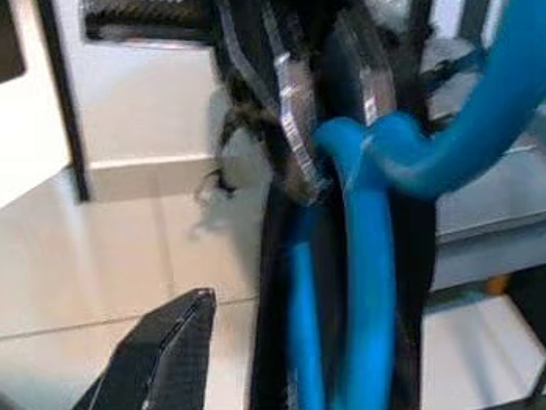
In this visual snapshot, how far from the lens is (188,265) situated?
123.1cm

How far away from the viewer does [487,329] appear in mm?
1101

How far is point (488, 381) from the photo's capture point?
1025 millimetres

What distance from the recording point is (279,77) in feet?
0.47

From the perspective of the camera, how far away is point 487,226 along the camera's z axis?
0.90 m

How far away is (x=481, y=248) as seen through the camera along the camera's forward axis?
3.101 ft

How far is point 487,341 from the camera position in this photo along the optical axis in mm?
1082

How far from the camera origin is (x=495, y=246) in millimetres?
953
